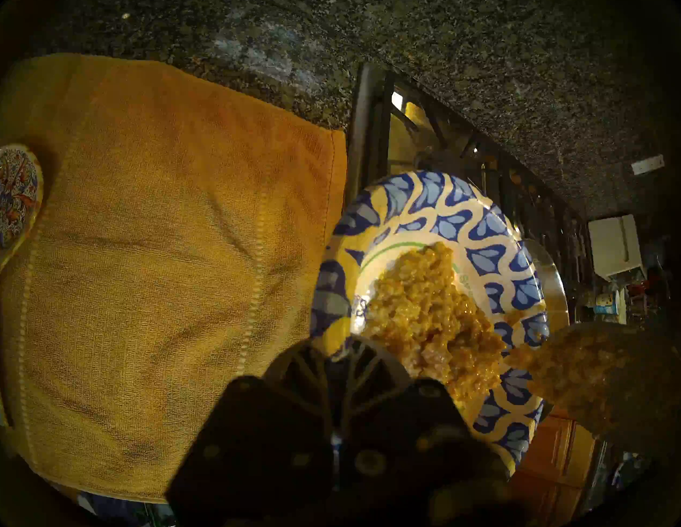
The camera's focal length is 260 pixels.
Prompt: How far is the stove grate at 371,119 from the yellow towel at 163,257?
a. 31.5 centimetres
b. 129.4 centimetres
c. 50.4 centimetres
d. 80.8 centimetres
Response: a

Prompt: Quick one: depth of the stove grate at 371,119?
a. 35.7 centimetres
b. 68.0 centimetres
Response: a

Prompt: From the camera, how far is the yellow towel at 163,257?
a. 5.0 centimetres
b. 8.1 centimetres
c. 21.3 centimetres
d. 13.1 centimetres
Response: c

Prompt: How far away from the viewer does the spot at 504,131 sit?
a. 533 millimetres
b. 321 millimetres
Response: a

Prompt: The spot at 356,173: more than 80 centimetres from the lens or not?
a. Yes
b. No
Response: b

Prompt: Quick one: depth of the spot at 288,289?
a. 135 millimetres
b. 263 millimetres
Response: b

